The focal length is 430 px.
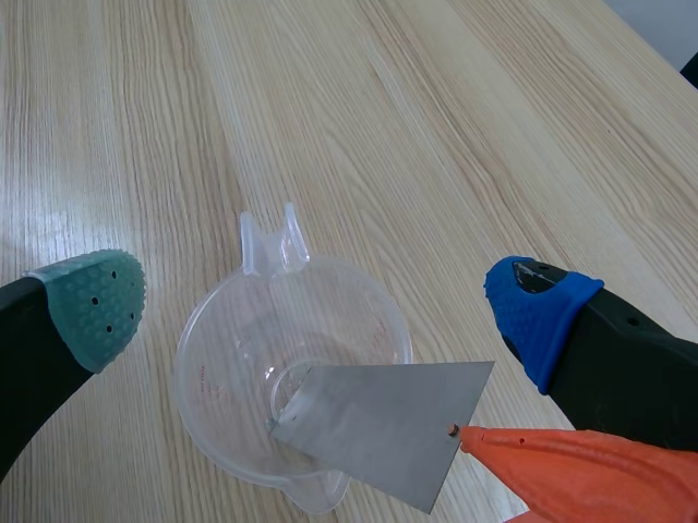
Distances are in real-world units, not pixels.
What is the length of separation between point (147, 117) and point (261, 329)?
0.210 meters

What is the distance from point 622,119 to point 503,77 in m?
0.103

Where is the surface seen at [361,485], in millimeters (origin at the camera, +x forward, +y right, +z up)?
(227, 3, -121)

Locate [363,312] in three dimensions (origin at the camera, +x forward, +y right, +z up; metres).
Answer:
(0.271, 0.005, -0.034)

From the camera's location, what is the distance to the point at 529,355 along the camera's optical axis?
0.096m

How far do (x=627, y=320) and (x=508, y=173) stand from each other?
0.869 feet

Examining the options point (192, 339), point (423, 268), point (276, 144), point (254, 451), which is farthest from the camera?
point (276, 144)

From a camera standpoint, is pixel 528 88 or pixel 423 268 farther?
pixel 528 88

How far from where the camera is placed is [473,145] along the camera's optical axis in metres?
0.335

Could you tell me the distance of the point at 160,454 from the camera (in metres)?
0.232

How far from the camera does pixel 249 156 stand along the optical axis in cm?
32.7

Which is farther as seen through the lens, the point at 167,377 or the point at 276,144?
the point at 276,144

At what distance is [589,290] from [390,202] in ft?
0.761

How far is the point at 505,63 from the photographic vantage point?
0.379 m

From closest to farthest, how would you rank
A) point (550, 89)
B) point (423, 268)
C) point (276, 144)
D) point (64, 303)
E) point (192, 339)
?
point (64, 303) < point (192, 339) < point (423, 268) < point (276, 144) < point (550, 89)

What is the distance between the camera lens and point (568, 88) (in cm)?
36.5

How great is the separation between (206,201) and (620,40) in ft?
1.316

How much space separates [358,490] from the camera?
0.739ft

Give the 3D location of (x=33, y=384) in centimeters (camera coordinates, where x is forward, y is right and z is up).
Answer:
(7.6, -5.8, -2.2)

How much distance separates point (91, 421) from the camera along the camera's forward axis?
23.9 centimetres

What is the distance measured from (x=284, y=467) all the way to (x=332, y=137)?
23.6 centimetres

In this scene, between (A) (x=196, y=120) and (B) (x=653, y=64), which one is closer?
(A) (x=196, y=120)

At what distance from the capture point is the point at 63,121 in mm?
341
